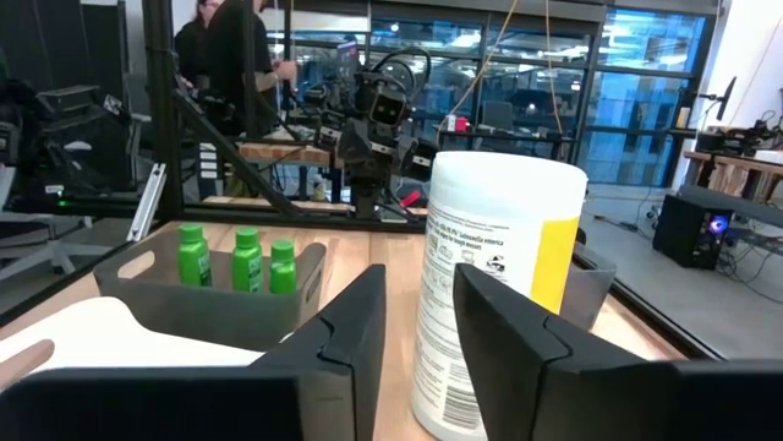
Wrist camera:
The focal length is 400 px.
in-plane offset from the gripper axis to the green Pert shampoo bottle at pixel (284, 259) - 116 mm left; 121 mm down
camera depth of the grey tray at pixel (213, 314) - 347 mm
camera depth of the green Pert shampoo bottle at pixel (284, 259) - 397 mm
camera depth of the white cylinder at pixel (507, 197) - 242 mm
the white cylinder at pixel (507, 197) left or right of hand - right
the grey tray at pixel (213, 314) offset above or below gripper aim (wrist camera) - 144 mm down
